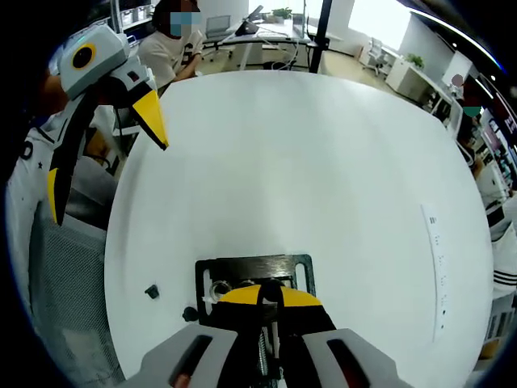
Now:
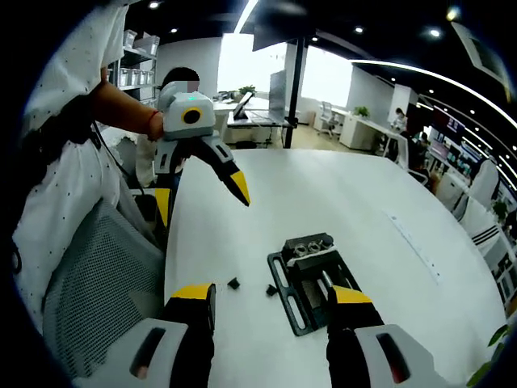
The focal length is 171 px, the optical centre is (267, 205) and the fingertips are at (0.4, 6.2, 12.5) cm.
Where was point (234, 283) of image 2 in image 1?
[152, 292]
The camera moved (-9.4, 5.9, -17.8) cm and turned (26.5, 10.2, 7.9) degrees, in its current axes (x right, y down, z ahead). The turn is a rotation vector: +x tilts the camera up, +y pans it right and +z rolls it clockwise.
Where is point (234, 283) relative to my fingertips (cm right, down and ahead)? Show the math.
In image 1: (152, 292)
Lens distortion: too large to triangulate
Depth by eye: about 23.8 cm
Right of the camera: about -5.1 cm
Down from the camera: about 11.9 cm
Offset = (right, down, depth) - fingertips = (-5.1, 11.9, 23.8) - (0.4, 6.2, 12.5) = (-5.5, 5.7, 11.3) cm
Between the fingers? no
